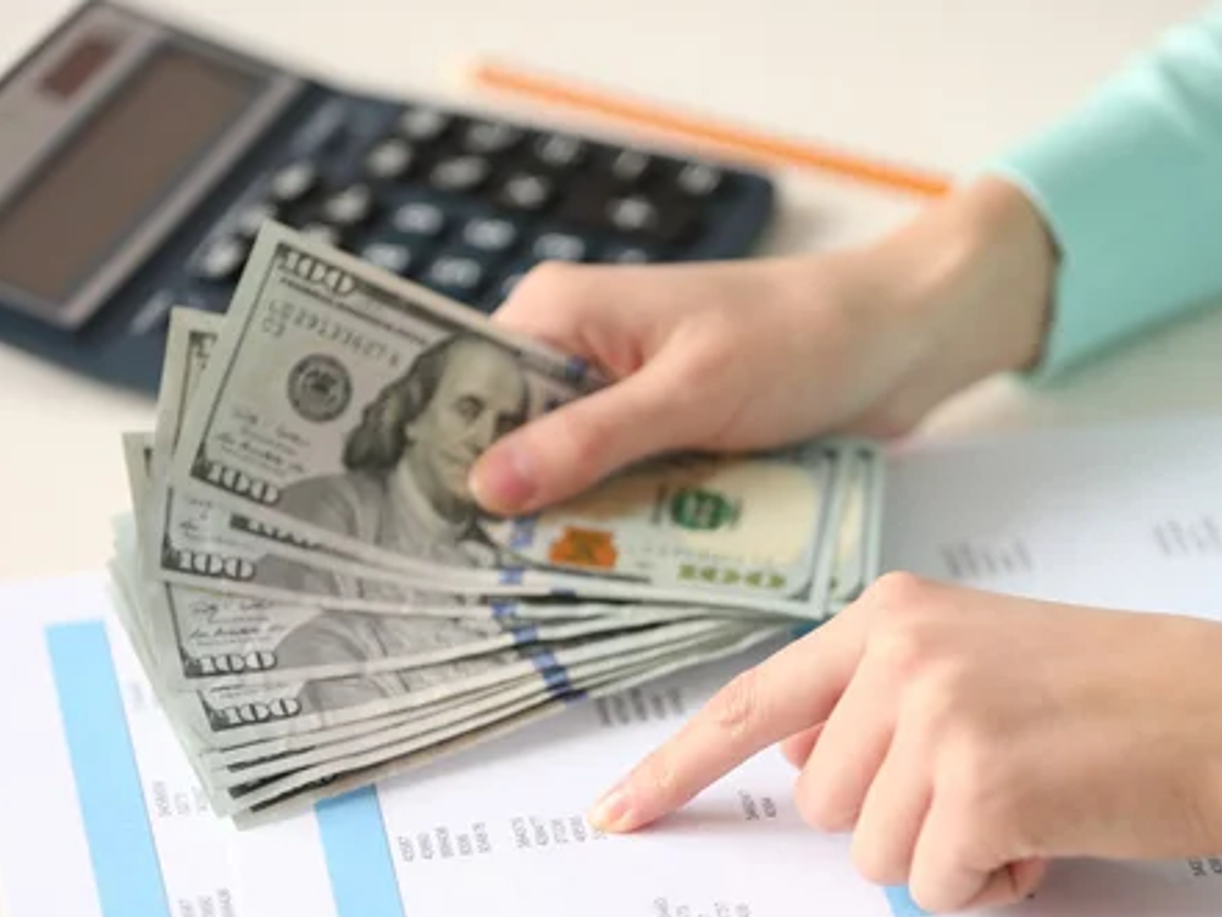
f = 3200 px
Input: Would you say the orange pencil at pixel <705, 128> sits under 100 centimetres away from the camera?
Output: yes
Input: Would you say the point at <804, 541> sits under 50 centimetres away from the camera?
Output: no
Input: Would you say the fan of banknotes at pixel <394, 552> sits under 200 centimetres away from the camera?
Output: yes
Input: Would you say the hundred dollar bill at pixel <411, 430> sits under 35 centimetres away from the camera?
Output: no
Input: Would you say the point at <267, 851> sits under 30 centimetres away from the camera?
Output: no
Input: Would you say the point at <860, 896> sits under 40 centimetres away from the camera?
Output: no
